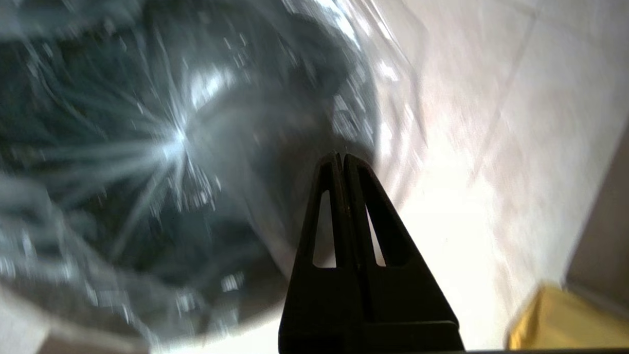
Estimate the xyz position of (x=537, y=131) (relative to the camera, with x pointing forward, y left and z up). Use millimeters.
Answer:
(524, -357, 72)

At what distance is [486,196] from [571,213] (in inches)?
6.33

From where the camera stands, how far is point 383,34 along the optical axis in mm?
477

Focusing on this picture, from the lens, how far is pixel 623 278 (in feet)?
1.856

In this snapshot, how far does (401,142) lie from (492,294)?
0.987 ft

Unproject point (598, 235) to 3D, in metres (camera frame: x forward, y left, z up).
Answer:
(0.556, -0.486, -0.101)

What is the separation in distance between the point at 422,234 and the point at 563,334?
23.3cm

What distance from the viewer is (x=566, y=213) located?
544 millimetres

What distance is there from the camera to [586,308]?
455 millimetres

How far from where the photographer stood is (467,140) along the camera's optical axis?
0.510 metres

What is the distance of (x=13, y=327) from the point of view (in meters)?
0.477

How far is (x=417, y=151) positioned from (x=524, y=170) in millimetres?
185

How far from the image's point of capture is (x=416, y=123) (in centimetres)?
49.8

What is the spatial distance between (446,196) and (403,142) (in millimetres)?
110

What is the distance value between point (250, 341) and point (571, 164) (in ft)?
1.937

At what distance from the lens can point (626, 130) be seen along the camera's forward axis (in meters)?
0.543

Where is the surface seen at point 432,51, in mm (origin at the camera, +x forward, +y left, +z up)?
(492, -176, 188)

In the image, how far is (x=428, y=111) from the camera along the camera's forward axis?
499mm
